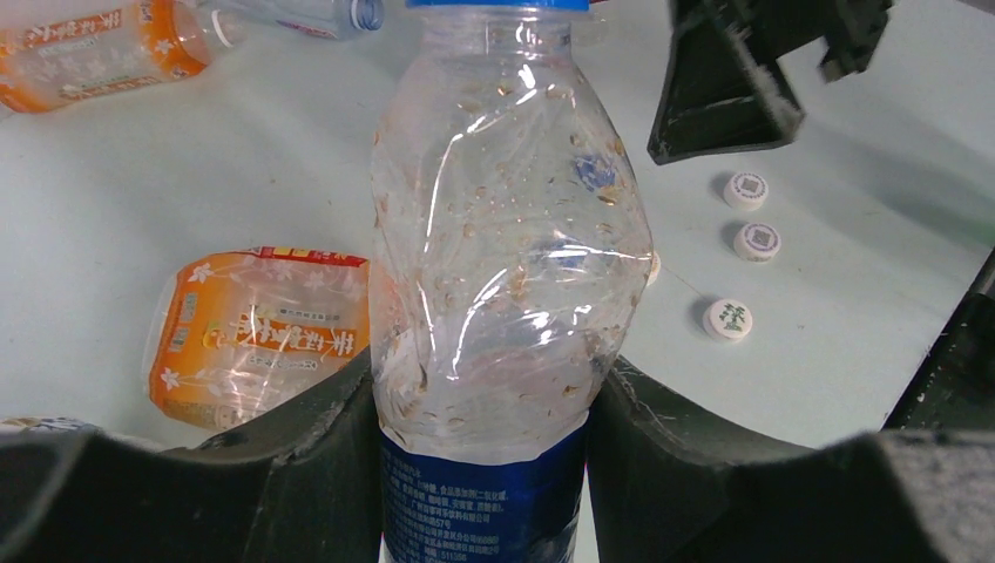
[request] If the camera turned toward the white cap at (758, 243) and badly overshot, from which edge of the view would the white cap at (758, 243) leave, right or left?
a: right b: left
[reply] b
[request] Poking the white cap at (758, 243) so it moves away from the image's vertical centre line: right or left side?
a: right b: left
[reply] b
